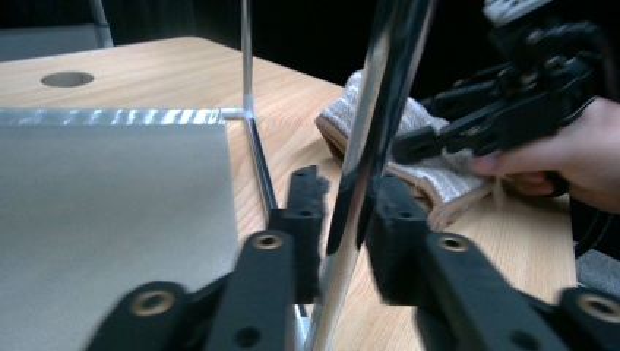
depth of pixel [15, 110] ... 28 cm.
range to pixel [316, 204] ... 9 cm.
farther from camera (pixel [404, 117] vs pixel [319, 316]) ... Pixel [404, 117].
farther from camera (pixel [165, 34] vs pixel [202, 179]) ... Pixel [165, 34].
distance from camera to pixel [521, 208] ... 28 cm.
